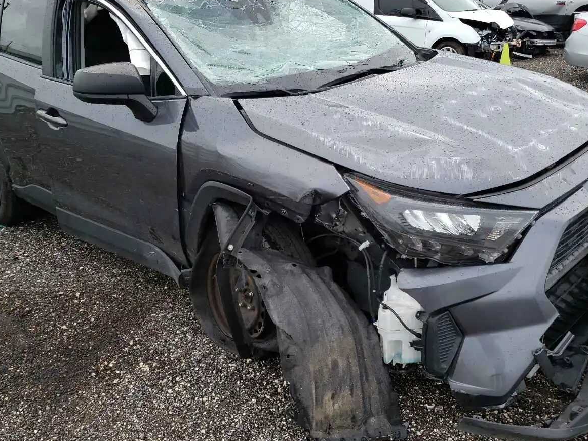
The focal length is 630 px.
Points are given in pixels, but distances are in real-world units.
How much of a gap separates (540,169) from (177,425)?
1.82 metres

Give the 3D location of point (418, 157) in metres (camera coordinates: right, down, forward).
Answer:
(0.45, -0.23, 2.30)

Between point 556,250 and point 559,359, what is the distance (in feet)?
1.32

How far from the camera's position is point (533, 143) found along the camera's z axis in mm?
2459

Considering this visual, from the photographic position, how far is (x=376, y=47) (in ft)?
11.6

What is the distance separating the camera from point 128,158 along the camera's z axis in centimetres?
308

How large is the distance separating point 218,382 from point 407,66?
6.27ft

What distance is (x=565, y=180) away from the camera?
236cm

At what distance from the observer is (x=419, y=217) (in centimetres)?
219

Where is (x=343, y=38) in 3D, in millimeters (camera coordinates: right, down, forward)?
(277, -1020, 3513)

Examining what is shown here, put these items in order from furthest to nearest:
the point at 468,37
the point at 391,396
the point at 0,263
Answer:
1. the point at 468,37
2. the point at 0,263
3. the point at 391,396

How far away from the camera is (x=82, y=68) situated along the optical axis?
3463 millimetres

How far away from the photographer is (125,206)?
3245 mm

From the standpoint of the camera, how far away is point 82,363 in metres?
3.19

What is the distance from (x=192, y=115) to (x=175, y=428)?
1359 millimetres

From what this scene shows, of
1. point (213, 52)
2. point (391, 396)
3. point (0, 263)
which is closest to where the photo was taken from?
point (391, 396)

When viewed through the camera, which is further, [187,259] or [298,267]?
[187,259]

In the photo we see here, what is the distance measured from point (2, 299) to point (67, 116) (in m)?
1.29

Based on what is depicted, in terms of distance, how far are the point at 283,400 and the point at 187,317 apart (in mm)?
928

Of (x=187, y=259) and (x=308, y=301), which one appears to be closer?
(x=308, y=301)

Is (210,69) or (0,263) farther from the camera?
(0,263)

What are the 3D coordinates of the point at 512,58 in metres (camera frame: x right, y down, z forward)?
(4.12, -3.05, 11.86)

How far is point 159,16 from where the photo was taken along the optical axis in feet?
9.97
